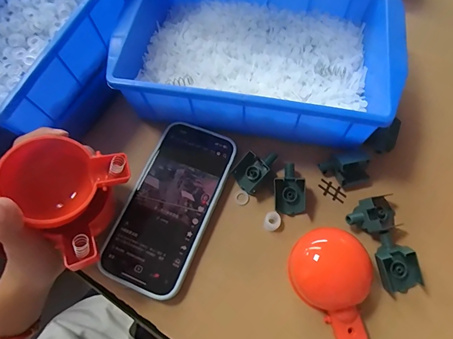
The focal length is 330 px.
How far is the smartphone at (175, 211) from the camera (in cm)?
29.3
